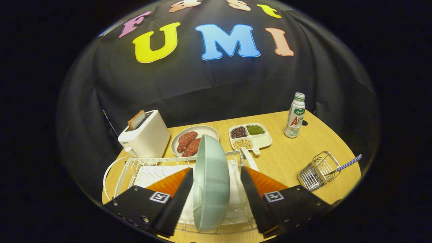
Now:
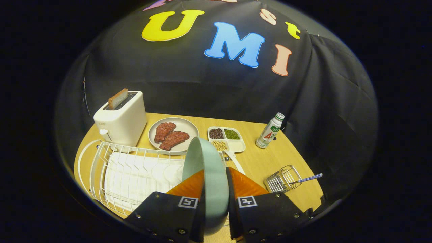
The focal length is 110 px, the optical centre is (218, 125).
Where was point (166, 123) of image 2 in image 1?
[187, 133]
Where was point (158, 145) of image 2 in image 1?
[180, 154]
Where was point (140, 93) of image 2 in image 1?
[156, 111]
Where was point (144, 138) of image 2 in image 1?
[169, 150]
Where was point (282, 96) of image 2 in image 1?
[299, 78]
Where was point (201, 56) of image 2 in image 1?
[201, 62]
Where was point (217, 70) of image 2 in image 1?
[222, 70]
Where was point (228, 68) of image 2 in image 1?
[232, 65]
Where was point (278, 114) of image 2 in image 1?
[296, 94]
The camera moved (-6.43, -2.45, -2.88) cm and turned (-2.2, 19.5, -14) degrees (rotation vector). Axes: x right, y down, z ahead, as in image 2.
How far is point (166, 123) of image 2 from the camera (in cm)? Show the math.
Same point in image 1: (187, 133)
Lens distortion: too large to triangulate
Depth by eye ≈ 44.3 cm
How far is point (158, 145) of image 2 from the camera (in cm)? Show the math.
Same point in image 1: (180, 154)
Lens distortion: too large to triangulate
Depth by eye ≈ 33.8 cm
